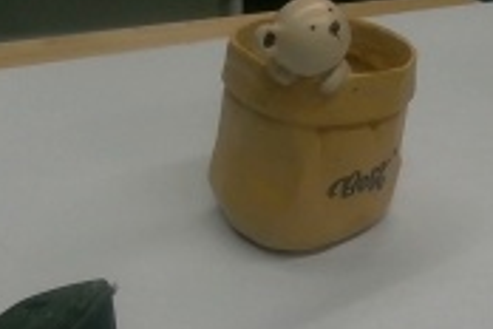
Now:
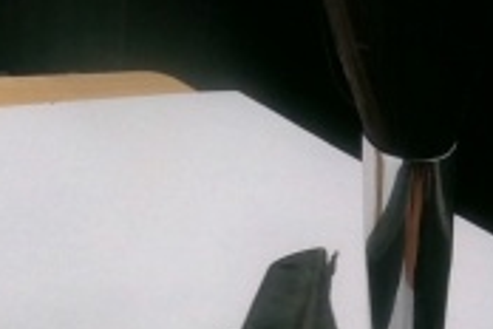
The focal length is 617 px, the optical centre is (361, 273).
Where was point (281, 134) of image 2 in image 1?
out of view
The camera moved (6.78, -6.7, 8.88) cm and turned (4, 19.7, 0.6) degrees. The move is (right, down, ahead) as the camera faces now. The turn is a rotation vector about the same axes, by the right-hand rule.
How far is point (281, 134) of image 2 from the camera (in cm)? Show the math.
Same point in image 1: out of view, so can't triangulate
Estimated depth: about 55.0 cm
